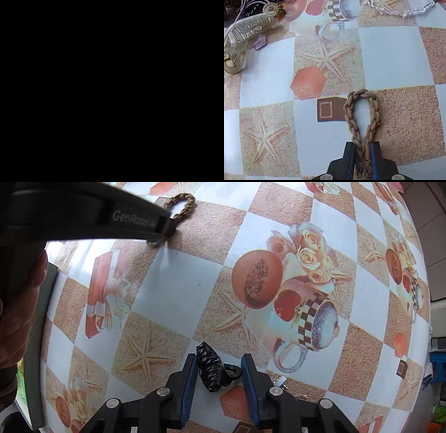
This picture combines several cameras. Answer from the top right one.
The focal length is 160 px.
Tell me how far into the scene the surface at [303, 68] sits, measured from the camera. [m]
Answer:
around 0.152 m
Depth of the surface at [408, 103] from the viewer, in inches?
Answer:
around 5.2 in
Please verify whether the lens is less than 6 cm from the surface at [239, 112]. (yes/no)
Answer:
no
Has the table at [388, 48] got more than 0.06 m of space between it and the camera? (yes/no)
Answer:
yes
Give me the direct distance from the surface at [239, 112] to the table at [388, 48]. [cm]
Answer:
around 16.1 cm
